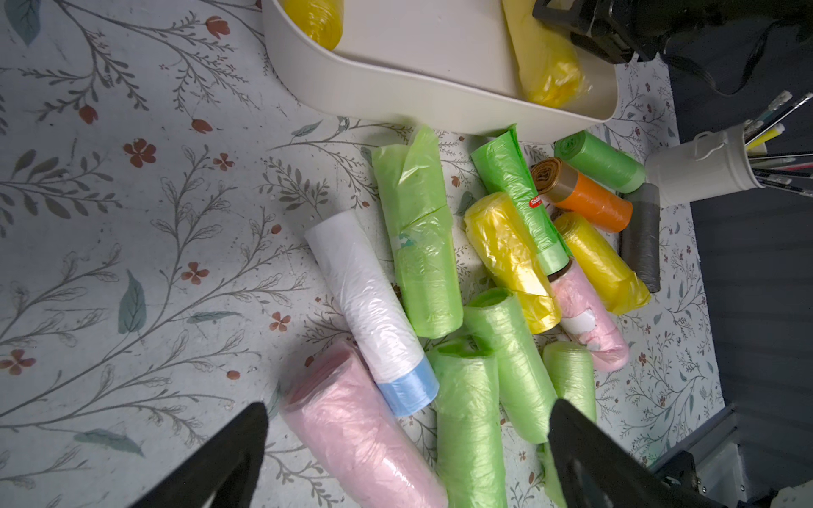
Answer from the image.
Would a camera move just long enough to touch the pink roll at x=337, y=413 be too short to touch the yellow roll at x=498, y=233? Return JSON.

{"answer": "yes"}

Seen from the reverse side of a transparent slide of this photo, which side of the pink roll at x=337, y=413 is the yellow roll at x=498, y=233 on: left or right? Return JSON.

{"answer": "left"}

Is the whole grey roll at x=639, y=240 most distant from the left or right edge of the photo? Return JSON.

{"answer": "left"}

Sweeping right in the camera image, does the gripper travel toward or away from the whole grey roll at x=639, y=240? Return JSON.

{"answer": "toward"}

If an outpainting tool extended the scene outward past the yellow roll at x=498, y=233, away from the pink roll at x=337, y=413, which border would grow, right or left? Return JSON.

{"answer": "right"}

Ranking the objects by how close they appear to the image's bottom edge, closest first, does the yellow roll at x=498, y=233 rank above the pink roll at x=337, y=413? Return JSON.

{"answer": "no"}

